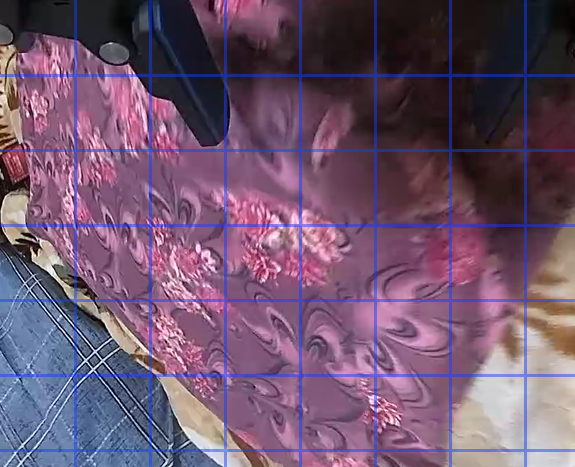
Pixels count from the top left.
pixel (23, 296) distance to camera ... 48.9 centimeters.
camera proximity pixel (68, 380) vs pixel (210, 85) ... Pixel (210, 85).
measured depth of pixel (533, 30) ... 6.6 centimeters.
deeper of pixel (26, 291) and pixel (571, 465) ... Pixel (26, 291).
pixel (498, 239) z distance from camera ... 13.1 centimeters.
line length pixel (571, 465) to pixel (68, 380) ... 47.4 centimeters.
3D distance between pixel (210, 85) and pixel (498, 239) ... 10.2 centimeters.
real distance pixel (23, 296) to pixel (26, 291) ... 0.8 centimeters.
